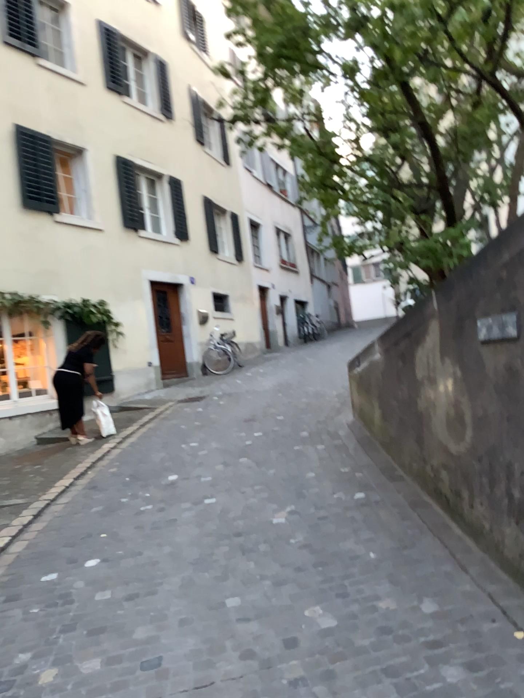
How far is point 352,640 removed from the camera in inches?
98.5

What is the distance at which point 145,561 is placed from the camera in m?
3.69

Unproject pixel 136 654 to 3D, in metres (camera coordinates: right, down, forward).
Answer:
(-0.57, 1.44, 2.65)

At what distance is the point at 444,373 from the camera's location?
3.61 metres

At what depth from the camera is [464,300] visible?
3.16 meters

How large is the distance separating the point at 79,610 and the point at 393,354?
2.98 metres

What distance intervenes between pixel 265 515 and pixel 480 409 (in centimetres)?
181

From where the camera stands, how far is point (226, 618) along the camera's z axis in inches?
112

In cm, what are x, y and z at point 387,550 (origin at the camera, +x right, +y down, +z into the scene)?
(73, 120, 331)

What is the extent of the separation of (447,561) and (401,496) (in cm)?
101

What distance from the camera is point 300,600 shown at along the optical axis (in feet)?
9.64

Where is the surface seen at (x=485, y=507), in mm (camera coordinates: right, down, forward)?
(1197, 882, 3068)

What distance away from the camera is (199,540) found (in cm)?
390

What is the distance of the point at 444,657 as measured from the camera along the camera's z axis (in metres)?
2.31

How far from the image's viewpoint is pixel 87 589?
3.42 meters
